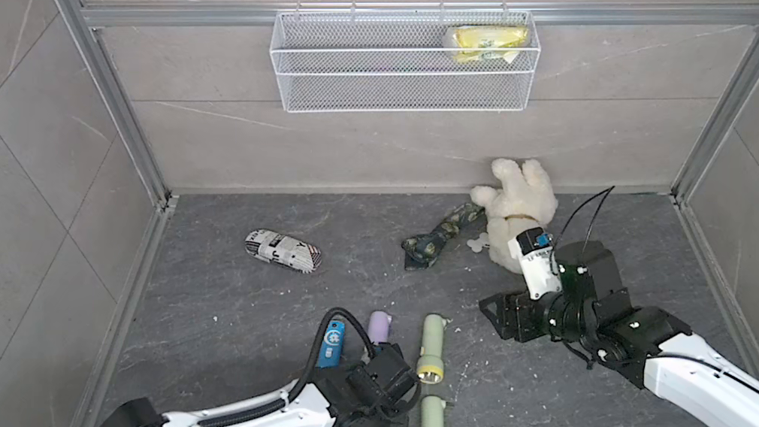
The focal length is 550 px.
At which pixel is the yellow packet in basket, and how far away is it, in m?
(477, 42), 0.863 m
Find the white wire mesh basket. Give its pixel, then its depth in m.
(443, 62), 0.913 m
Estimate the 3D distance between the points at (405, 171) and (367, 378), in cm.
62.7
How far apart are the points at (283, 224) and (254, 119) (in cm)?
22.7
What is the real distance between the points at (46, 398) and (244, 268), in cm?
39.3
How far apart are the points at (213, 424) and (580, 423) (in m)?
0.64
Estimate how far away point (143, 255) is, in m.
1.19
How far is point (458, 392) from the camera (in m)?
0.93
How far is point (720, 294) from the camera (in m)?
1.11
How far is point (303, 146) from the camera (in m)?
1.17
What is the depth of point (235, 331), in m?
1.01
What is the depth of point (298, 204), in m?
1.22
